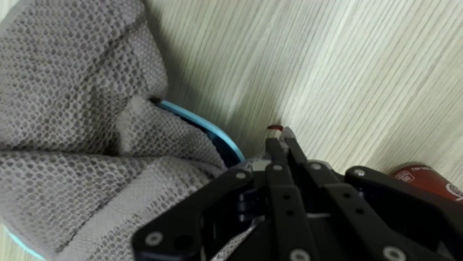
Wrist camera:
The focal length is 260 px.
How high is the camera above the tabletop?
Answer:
approx. 20.2 cm
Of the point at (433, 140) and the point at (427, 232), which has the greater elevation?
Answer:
the point at (427, 232)
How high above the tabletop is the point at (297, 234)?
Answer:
approx. 14.7 cm
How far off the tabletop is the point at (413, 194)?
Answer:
approx. 12.2 cm
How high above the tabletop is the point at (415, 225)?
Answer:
approx. 12.6 cm
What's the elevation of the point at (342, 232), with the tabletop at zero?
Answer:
approx. 14.0 cm
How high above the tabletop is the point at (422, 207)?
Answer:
approx. 12.6 cm
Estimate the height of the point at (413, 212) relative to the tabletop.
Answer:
approx. 12.4 cm
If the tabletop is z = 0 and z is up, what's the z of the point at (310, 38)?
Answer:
approx. 0.0 cm
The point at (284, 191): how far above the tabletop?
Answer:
approx. 12.4 cm
